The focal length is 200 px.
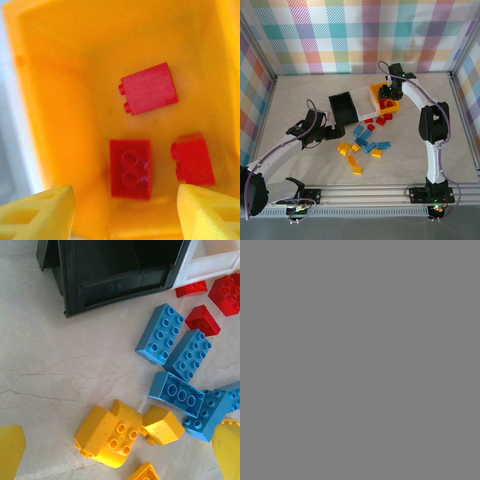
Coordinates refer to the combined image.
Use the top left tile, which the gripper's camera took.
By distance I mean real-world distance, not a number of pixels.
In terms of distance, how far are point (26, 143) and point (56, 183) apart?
120 millimetres

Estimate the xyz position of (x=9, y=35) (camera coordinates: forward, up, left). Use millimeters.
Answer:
(113, 48, 63)

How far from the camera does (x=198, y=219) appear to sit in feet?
0.224

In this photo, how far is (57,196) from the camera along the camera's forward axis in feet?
0.255

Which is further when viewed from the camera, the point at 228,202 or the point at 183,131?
the point at 183,131

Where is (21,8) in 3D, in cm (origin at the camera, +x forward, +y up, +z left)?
(10.9, 6.2, 5.4)

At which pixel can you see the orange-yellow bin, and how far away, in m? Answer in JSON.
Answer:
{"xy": [49, 110], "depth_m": 0.120}

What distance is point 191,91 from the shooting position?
15.9 centimetres

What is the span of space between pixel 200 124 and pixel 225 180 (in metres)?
0.049

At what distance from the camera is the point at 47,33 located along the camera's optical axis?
12.9 centimetres

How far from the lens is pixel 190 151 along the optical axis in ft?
0.453

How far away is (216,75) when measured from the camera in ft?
0.445

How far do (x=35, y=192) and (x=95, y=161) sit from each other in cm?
10.2

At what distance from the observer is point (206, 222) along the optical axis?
6.1cm

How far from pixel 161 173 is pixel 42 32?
0.141m

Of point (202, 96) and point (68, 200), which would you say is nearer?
point (68, 200)

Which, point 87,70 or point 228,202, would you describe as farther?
point 87,70

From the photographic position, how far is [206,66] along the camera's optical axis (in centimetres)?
15.4
